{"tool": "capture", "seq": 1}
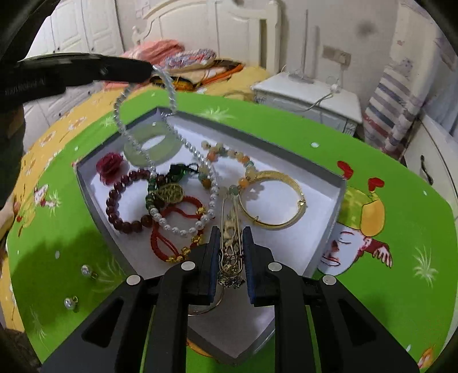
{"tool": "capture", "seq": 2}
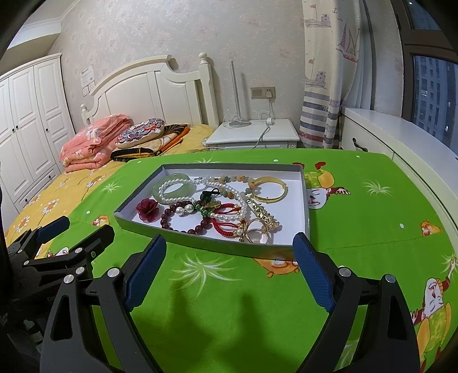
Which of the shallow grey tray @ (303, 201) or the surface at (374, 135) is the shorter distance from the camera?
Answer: shallow grey tray @ (303, 201)
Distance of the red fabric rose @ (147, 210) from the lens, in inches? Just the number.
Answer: 10.6
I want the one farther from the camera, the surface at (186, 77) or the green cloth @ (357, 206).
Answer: surface at (186, 77)
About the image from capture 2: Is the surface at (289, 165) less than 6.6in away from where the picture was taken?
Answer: No
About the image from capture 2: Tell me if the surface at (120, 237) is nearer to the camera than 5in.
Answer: No
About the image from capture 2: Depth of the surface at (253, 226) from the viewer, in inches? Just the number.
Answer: 9.3
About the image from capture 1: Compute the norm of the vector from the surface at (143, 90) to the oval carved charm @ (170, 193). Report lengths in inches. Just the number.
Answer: 44.5
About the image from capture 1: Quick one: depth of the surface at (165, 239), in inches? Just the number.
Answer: 5.5
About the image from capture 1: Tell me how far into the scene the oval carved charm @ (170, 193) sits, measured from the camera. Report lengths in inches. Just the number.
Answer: 6.4
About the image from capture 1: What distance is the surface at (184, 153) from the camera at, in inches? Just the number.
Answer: 8.4
